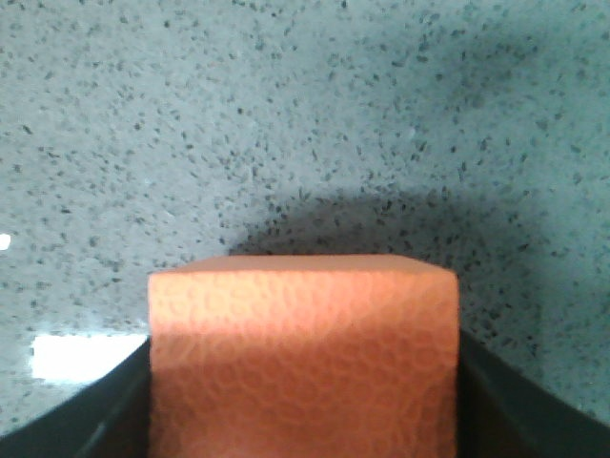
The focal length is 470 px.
1. how far away is the orange cube located at (302, 353) from the camera in this shot
(in cm) A rough figure will do.
About 9 cm.
2. Distance to point (488, 145) exceeds distance to point (91, 421) by how much (cm)? A rough figure will do.
About 8 cm.
3. Roughly how far is point (505, 277) from the orange cube located at (302, 353) in the actual scene (cm)? A rough figure will do.
About 9 cm.
4. What depth would a depth sensor at the camera report for point (241, 340) (cm)? A rough figure will do.
About 10 cm.
5. nearer the camera? point (206, 183) or point (432, 273)
Point (432, 273).
